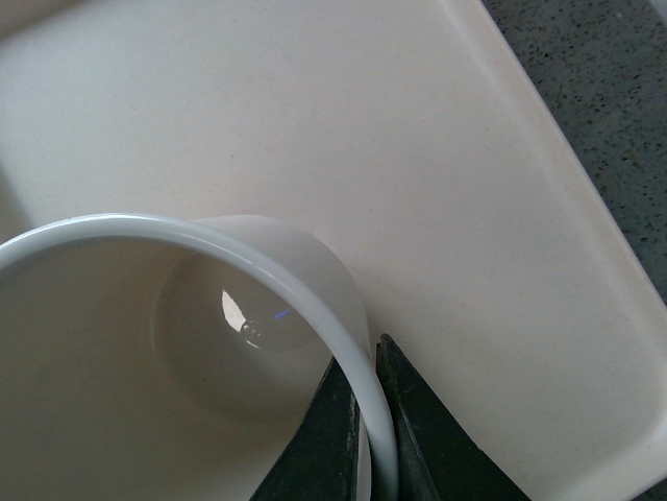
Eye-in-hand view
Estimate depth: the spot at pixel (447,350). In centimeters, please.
17.3 cm

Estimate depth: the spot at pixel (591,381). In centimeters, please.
17.6 cm

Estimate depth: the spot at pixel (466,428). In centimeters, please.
17.1 cm

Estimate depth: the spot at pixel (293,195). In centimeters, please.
17.4 cm

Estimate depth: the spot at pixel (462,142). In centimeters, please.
18.0 cm

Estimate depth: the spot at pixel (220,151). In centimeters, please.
17.3 cm

